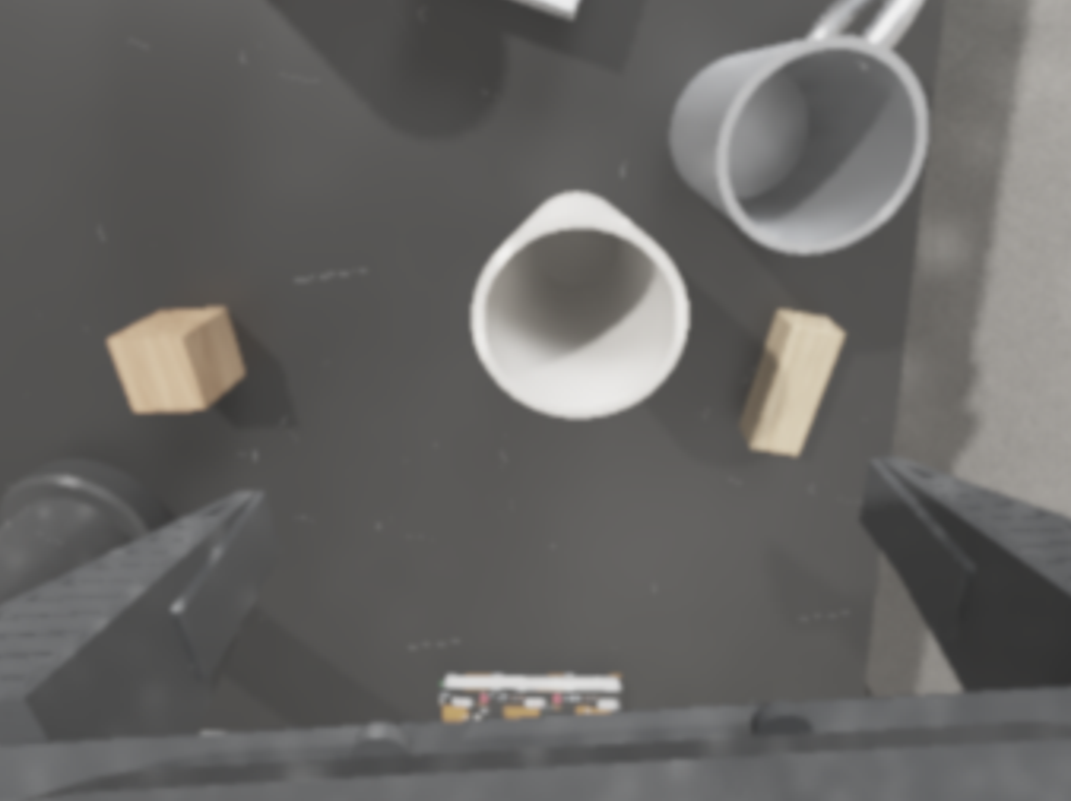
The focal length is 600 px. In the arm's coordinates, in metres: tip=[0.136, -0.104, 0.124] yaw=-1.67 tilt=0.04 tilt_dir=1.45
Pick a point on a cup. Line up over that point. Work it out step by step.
Cup: at (578, 311)
Going straight down, the gripper lands at: (570, 232)
Offset right in the image ≈ 0.003 m
Offset up in the image ≈ -0.031 m
Image right, in the arm's axes = (cos(yaw), sin(yaw)) = (cos(-1.67), sin(-1.67)) = (-0.099, -0.995)
Image up, in the arm's axes = (-sin(yaw), cos(yaw)) = (0.995, -0.099)
Move = offset right · image right + offset up · image up = 0.003 · (-0.099, -0.995) + (-0.031) · (0.995, -0.099) = (-0.031, 0.000) m
New position = tip + move = (0.136, -0.104) + (-0.031, 0.000) = (0.105, -0.104) m
Length of the move = √((-0.031)² + 0.000²) = 0.031 m
Lined up to begin with (within 0.02 m)? 0.031 ≥ 0.02, so no
